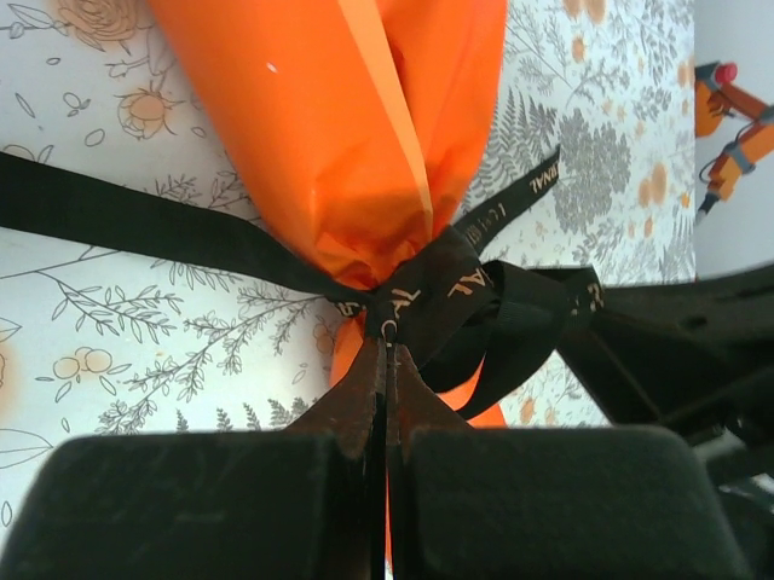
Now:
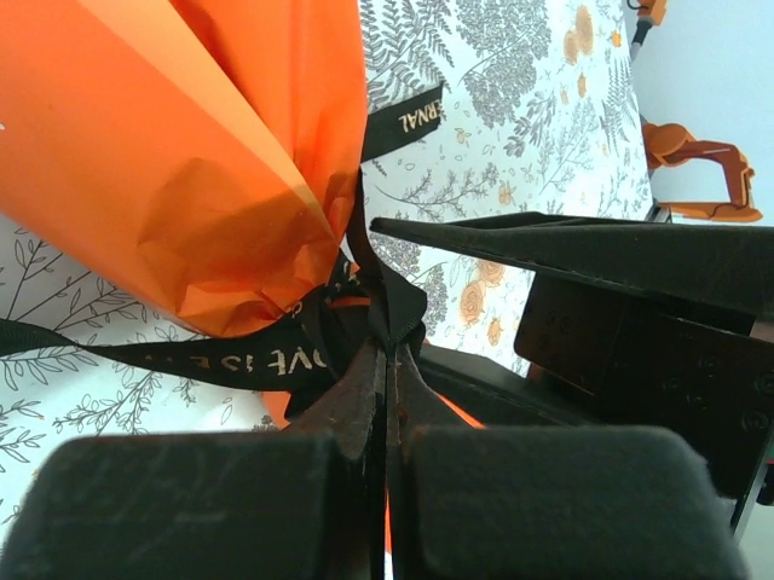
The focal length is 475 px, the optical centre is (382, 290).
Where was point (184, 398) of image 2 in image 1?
[274, 347]
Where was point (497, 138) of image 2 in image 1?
[568, 242]
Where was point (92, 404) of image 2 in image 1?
[213, 320]
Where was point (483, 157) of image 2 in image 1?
[553, 253]
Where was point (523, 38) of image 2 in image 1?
[606, 171]
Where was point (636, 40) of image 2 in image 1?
[703, 208]
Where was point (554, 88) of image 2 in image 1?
[624, 220]
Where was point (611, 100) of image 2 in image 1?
[672, 249]
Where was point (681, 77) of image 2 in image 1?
[740, 250]
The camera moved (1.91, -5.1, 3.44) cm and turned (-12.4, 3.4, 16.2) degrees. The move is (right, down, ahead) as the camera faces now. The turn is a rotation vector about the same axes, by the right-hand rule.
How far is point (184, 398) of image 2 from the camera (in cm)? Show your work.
In image 1: (274, 347)
Lens distortion: small
Without the rotation = (274, 347) rotated by (12.4, -3.4, -16.2) degrees = (251, 277)
Parallax in y = 277 − 398 = -121 px
Pixels from centre = 277 − 290 = -13 px
Depth = (focal length × move down − pixels from centre × move ahead) ÷ parallax = (475 × (-5.1) − (-13) × 3.44) ÷ (-121) = (-2422.5 − (-44.72)) ÷ (-121) = -2377.78 ÷ (-121) = 19.7 cm
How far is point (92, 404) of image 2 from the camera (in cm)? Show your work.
In image 1: (213, 320)
Lens distortion: small
Without the rotation = (213, 320) rotated by (12.4, -3.4, -16.2) degrees = (182, 269)
Parallax in y = 269 − 404 = -135 px
Pixels from centre = 269 − 290 = -21 px
Depth = (focal length × move down − pixels from centre × move ahead) ÷ parallax = (475 × (-5.1) − (-21) × 3.44) ÷ (-135) = (-2422.5 − (-72.24)) ÷ (-135) = -2350.26 ÷ (-135) = 17.4 cm
